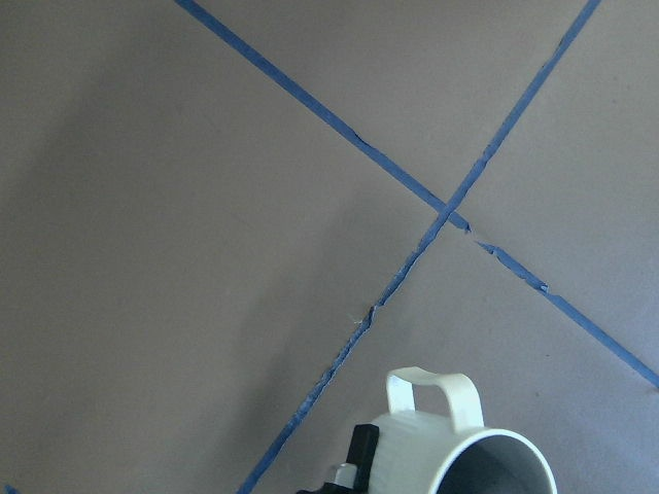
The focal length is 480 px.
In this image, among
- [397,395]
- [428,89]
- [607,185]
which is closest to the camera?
[397,395]

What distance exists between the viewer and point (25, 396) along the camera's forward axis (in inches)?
14.75

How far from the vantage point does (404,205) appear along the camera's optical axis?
421 mm

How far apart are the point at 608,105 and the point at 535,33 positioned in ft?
0.322

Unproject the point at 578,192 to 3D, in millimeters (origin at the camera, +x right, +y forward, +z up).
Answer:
(234, 451, 54)

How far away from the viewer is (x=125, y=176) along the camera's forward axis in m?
0.379

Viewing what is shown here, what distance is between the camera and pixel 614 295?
0.465 m

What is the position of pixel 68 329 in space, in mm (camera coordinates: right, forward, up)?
(-206, 378, -63)

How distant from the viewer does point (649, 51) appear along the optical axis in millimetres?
456

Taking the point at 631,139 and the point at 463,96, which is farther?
the point at 631,139

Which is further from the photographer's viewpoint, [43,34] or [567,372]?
[567,372]

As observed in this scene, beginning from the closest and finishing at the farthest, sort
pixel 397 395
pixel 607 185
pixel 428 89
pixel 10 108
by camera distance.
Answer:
pixel 397 395 → pixel 10 108 → pixel 428 89 → pixel 607 185

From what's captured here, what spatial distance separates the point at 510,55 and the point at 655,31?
0.156 meters

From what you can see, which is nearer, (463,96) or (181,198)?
(181,198)

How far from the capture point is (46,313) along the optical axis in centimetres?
37.4

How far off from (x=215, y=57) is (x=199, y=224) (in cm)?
13.6

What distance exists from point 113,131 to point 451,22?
29.9cm

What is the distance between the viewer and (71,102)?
1.210 ft

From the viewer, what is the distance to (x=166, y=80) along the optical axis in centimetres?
38.0

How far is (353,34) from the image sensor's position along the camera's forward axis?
1.328 ft

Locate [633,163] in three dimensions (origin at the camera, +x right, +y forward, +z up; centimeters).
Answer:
(29.3, 46.0, 8.4)

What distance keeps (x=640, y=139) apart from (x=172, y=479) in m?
0.527

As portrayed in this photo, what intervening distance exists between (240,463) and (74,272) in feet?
0.685
